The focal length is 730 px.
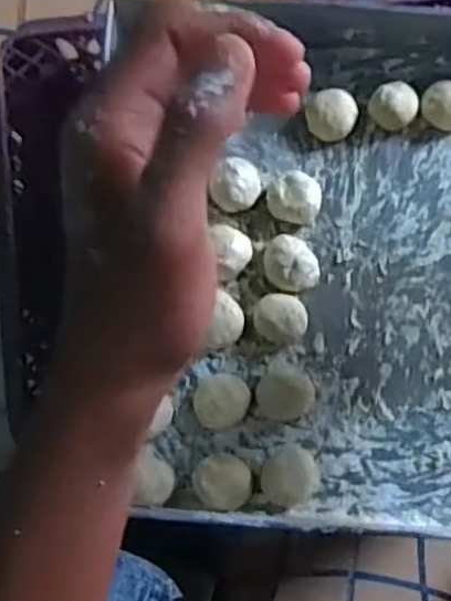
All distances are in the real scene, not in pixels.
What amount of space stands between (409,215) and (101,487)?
0.478 m

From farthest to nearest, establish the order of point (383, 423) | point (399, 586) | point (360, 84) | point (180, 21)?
point (399, 586) > point (360, 84) > point (383, 423) > point (180, 21)

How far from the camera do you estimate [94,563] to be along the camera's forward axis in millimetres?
300

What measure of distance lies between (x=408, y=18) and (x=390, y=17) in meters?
0.016

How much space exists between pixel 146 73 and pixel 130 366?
0.098 metres

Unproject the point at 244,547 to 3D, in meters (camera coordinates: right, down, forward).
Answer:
(0.024, 0.309, 0.878)

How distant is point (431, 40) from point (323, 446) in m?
0.386

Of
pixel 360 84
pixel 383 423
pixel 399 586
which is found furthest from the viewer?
pixel 399 586

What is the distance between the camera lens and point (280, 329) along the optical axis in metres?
0.639

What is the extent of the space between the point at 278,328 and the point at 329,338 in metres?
0.055

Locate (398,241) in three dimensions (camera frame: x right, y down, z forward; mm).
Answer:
(160, -52, 673)

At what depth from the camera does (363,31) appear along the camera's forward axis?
0.701 m

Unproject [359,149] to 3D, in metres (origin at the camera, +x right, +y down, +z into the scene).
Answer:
(0.126, -0.136, 0.695)

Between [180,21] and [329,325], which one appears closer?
[180,21]

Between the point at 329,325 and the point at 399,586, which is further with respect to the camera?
the point at 399,586

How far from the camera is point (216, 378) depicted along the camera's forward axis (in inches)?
25.60

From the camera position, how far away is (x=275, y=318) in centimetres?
64.0

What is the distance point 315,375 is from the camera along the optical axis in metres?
0.653

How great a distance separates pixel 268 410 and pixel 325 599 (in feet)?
1.248

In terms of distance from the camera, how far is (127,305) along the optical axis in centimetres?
25.4

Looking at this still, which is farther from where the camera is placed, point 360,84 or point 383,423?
point 360,84

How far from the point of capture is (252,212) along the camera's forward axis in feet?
2.276

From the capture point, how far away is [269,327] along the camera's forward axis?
648 millimetres
